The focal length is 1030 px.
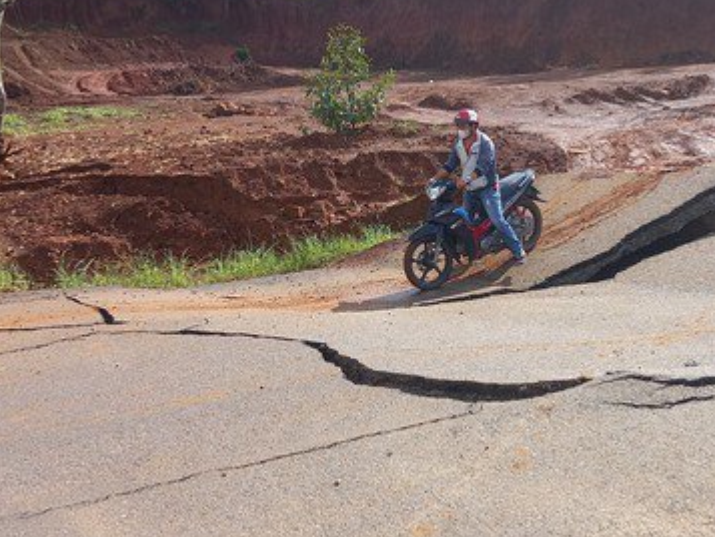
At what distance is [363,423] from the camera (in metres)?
5.02

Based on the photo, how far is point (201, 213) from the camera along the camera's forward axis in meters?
14.2

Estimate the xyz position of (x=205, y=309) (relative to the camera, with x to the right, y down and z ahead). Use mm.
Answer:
(-1304, 353, 8975)

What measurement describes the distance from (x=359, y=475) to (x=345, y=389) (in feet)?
4.36

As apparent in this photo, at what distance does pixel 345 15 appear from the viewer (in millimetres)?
41964

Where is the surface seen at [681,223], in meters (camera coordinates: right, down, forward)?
(3.17, -0.44, 9.94)

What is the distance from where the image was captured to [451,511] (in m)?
3.91

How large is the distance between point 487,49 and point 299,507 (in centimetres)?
3500

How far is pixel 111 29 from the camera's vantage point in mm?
40133

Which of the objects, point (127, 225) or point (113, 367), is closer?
point (113, 367)

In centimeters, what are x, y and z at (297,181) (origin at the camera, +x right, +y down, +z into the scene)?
(-85, -124, 1476)

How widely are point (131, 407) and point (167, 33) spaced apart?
37135mm

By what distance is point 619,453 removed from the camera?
4.26 meters

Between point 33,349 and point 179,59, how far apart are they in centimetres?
3341

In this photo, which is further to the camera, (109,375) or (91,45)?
(91,45)

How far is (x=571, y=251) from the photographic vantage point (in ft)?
32.7

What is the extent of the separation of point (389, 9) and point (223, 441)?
3773 cm

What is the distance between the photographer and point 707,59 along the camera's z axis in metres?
32.3

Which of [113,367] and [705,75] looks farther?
[705,75]

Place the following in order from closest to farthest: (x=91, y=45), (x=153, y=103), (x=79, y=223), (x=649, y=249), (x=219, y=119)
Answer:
(x=649, y=249) → (x=79, y=223) → (x=219, y=119) → (x=153, y=103) → (x=91, y=45)

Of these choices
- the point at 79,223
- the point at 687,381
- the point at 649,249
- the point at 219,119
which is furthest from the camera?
the point at 219,119

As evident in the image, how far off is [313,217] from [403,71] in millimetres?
24460

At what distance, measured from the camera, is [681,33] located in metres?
34.1
